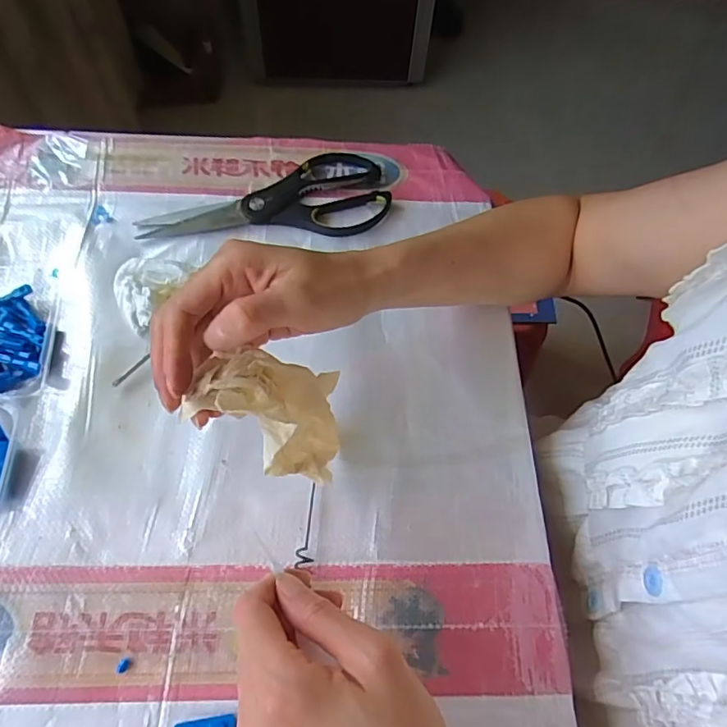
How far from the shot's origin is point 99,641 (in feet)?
1.05

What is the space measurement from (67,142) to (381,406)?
1.324 ft

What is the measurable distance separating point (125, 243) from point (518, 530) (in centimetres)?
39.5

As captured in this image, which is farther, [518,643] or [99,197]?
[99,197]

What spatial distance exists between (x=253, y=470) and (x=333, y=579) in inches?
3.67

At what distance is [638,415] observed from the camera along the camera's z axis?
33.4 cm

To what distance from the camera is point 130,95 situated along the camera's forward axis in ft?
4.90

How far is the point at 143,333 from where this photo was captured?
41.7 centimetres

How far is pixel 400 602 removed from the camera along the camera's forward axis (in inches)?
13.31

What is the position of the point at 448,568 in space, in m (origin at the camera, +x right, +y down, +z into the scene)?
(0.056, 0.134, 0.348)

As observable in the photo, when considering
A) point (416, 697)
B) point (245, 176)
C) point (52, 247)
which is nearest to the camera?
point (416, 697)

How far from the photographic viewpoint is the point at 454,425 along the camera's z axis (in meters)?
0.41

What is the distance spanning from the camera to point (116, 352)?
0.41 m

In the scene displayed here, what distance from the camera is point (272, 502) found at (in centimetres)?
36.6

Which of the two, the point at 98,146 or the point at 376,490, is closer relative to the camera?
the point at 376,490

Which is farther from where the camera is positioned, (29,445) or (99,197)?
(99,197)

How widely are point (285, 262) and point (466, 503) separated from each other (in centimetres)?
21.1

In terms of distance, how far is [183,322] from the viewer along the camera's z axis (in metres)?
0.27

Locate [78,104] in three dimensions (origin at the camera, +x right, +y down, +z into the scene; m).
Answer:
(-0.742, -0.673, 1.378)

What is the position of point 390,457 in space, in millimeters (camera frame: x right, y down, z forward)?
(19, 69, 386)

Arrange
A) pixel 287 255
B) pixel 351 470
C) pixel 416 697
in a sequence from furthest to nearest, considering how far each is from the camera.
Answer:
pixel 351 470
pixel 287 255
pixel 416 697

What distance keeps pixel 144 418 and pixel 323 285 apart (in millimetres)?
191

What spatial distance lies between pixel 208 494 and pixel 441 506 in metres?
0.16
